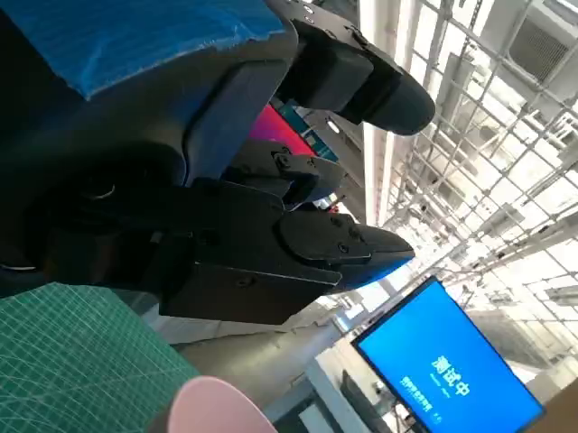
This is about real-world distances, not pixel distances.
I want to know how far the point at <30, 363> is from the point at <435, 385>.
~104.8cm.
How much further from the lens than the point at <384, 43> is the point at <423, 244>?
~133.1cm.
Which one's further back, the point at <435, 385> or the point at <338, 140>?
The point at <338, 140>.
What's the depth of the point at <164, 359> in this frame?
~43.7cm.
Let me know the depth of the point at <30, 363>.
~27.0cm.
